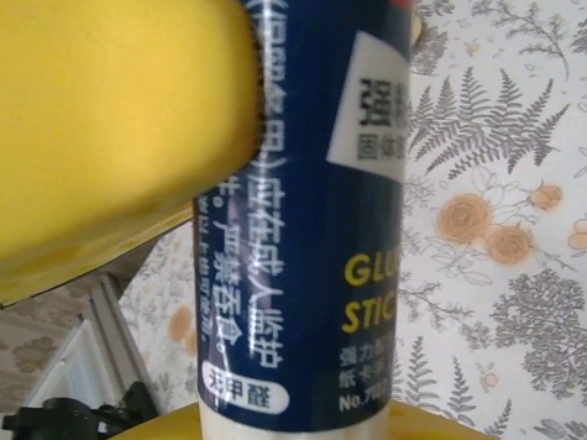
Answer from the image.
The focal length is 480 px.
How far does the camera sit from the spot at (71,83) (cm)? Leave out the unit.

4.2

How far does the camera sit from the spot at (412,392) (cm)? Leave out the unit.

32.9

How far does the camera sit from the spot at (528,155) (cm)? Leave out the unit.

34.5

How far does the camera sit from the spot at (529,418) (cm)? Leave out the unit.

27.7

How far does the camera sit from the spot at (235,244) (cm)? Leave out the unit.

5.0

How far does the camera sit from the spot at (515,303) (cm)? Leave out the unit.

30.9

